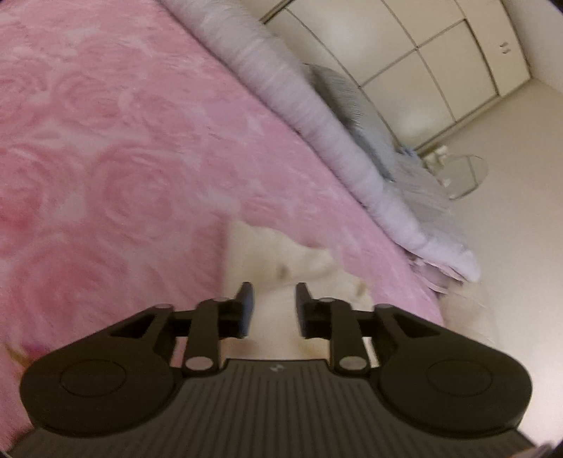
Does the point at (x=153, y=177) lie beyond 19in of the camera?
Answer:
No
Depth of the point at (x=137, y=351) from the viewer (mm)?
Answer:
Around 62mm.
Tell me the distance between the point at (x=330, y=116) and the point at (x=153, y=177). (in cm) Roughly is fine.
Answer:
They're about 55cm apart.
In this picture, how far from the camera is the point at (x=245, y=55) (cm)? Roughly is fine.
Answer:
Depth: 51cm.
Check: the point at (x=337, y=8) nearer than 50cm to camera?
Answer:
No
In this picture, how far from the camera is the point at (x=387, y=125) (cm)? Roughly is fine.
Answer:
That's 192cm.
